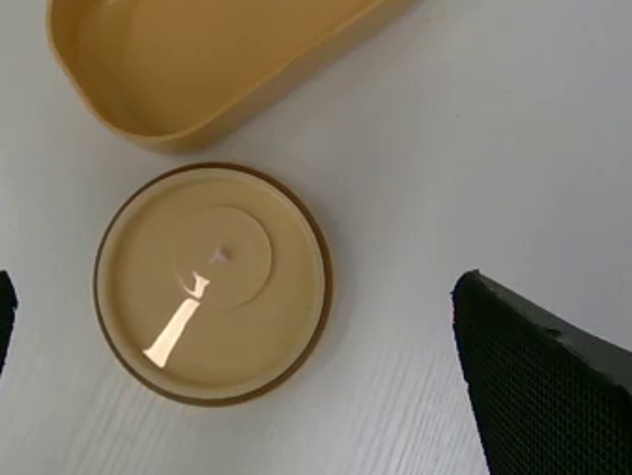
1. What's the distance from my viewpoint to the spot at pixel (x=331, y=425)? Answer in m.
0.341
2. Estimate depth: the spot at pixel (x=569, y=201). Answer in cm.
35.2
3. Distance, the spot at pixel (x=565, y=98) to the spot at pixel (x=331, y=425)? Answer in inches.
7.4
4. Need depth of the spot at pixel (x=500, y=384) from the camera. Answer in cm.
12.9
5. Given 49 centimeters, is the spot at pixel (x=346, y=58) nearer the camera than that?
yes
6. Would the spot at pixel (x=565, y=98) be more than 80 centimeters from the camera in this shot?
no
